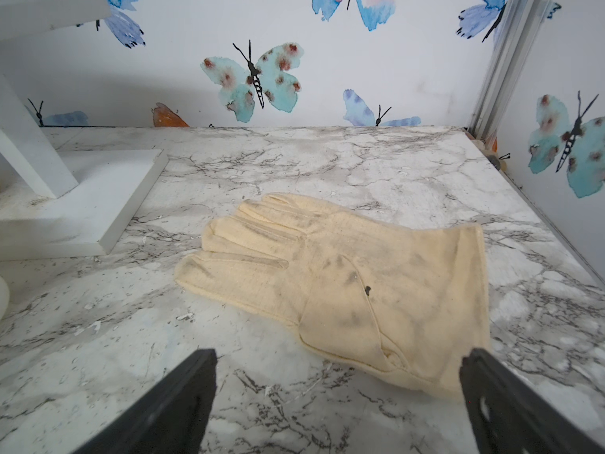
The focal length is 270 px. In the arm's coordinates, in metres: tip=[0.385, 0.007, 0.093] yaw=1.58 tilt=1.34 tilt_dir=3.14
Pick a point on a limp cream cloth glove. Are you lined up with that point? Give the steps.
Limp cream cloth glove: pixel (341, 283)
Where the gripper would land if lowered straight down: (327, 437)
Gap right in the image ≈ 0.010 m
Gap up in the image ≈ 0.088 m
Image right, in the arm's axes = (cos(yaw), sin(yaw)) = (cos(1.58), sin(1.58)) = (-0.009, 1.000)
Image up, in the arm's axes = (-sin(yaw), cos(yaw)) = (-1.000, -0.009)
Move = gap right × image right + gap up × image up = 0.010 × (-0.009, 1.000) + 0.088 × (-1.000, -0.009) = (-0.088, 0.009) m
Goal = tip + move = (0.385, 0.007) + (-0.088, 0.009) = (0.297, 0.016) m
Distance to move = √((-0.088)² + 0.009²) = 0.088 m
Lined up (within 0.02 m)? 0.088 ≥ 0.02, so no
